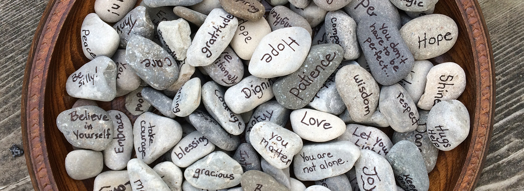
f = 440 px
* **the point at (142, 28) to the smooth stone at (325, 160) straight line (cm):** 17.6
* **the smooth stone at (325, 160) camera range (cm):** 34.4
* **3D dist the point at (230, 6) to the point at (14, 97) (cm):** 23.6
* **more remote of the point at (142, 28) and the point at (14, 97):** point at (14, 97)
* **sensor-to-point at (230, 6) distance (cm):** 33.5
